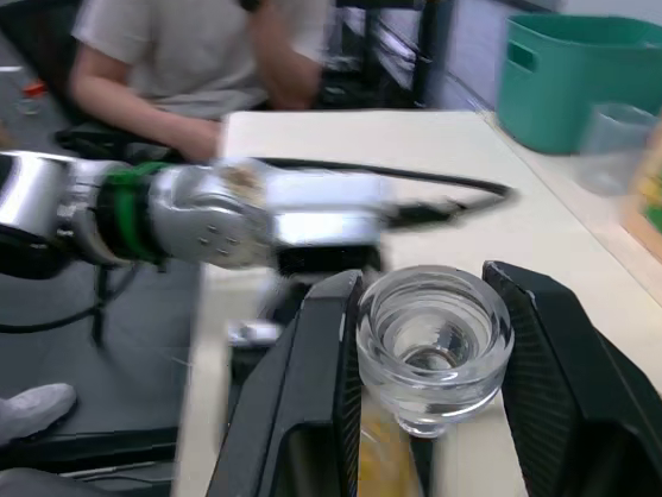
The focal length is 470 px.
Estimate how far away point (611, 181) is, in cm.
54.6
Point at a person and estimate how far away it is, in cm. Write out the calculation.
Pixel: (201, 25)
Opposite edges: (74, 64), (321, 64)
Span in the image = 321 - 74 = 247 px
Real span ≈ 45.6 cm
Distance = focal length · real span / span in the image = 470 · 45.6 / 247 = 86.8 cm
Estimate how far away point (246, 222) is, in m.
0.250
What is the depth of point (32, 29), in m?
0.850
